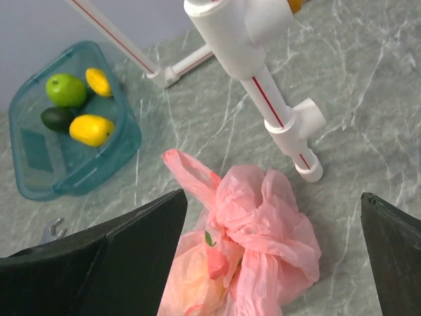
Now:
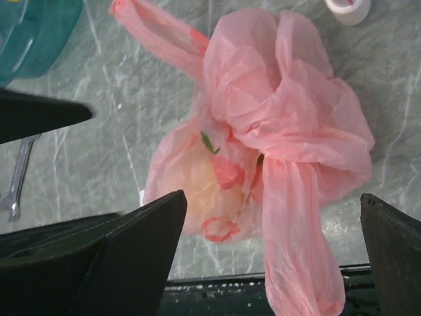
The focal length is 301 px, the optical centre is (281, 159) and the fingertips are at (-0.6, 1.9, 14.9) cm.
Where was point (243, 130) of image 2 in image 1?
[234, 230]
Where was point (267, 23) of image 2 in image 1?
[259, 174]
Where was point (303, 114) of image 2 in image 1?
[273, 224]
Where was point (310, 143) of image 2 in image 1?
[276, 242]
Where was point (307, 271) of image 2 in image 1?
[262, 314]
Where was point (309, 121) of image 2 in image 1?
[277, 230]
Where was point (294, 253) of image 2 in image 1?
[255, 299]
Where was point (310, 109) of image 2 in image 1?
[278, 223]
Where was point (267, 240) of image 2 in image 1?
[238, 295]
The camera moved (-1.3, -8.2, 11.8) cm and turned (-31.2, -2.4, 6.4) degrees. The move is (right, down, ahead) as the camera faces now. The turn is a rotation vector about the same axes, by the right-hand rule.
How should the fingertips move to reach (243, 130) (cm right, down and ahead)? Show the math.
Match in image 1: (234, 230)
Lens distortion: small
Corrected for the turn = (234, 230) rotated by (31.2, 2.4, -6.4) degrees = (245, 66)
Parallax in y = 66 - 130 = -64 px
Pixels from centre = 66 - 159 = -93 px
Depth = (focal length * move down - pixels from centre * move ahead) / parallax = (301 * (-8.2) - (-93) * 11.8) / (-64) = (-2468.2 - (-1097.4)) / (-64) = -1370.8 / (-64) = 21.4 cm
Right of the camera = (x - centre x) * depth / focal length = (243 - 281) * 21.4 / 301 = -2.7 cm
Down from the camera = (y - centre y) * depth / focal length = (130 - 159) * 21.4 / 301 = -2.1 cm
From the fingertips = (right, down, depth) - fingertips = (-2.7, -2.1, 21.4) - (-0.6, 1.9, 14.9) = (-2.1, -4.0, 6.5) cm
Between the fingers? no
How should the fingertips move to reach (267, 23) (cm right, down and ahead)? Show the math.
Match in image 1: (259, 174)
Lens distortion: small
Corrected for the turn = (259, 174) rotated by (31.2, 2.4, -6.4) degrees = (262, -1)
Parallax in y = -1 - 23 = -24 px
Pixels from centre = -1 - 159 = -160 px
Depth = (focal length * move down - pixels from centre * move ahead) / parallax = (301 * (-8.2) - (-160) * 11.8) / (-24) = (-2468.2 - (-1888)) / (-24) = -580.2 / (-24) = 24.2 cm
Right of the camera = (x - centre x) * depth / focal length = (267 - 281) * 24.2 / 301 = -1.1 cm
Down from the camera = (y - centre y) * depth / focal length = (23 - 159) * 24.2 / 301 = -10.9 cm
From the fingertips = (right, down, depth) - fingertips = (-1.1, -10.9, 24.2) - (-0.6, 1.9, 14.9) = (-0.5, -12.8, 9.3) cm
Between the fingers? no
